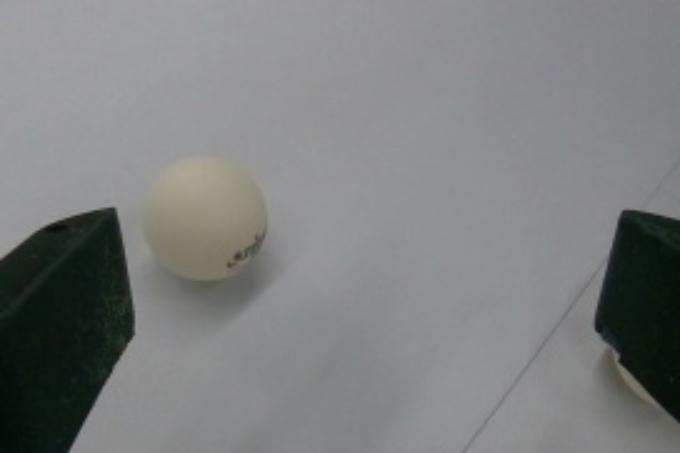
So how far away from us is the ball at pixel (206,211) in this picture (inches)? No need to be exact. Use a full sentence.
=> The distance from the camera to the ball at pixel (206,211) is 6 in.
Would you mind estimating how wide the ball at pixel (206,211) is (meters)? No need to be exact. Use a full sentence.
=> Width-wise, the ball at pixel (206,211) comes in at 0.04 m.
